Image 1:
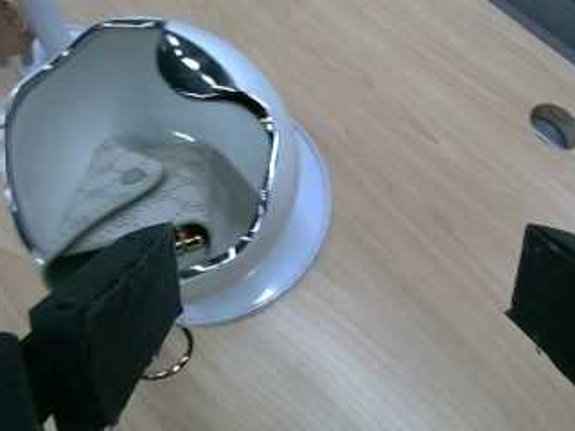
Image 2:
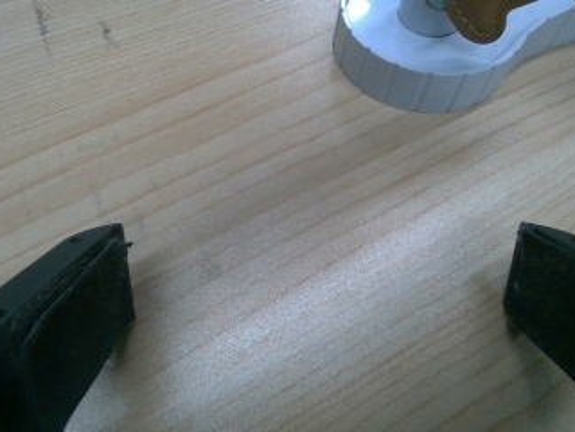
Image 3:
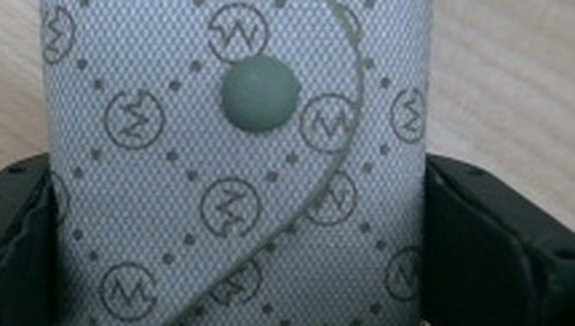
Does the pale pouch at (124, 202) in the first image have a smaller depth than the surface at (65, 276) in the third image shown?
no
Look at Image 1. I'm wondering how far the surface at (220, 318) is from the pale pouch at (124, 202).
approx. 0.091 meters
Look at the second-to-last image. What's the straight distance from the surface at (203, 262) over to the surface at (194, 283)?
approx. 0.006 meters
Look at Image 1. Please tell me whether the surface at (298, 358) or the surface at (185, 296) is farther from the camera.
the surface at (298, 358)
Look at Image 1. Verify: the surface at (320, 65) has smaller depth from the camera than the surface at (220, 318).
no
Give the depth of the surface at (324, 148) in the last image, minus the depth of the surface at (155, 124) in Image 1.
-0.155 meters
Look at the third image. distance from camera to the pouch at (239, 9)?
approx. 0.078 meters
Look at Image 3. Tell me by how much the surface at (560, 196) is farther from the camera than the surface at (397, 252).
approx. 0.057 meters
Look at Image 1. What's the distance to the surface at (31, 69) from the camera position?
approx. 0.277 meters
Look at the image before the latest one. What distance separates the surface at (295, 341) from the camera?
approx. 0.093 meters
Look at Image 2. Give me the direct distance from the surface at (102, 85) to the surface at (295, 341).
approx. 0.104 meters
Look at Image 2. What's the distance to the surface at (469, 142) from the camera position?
approx. 0.120 meters
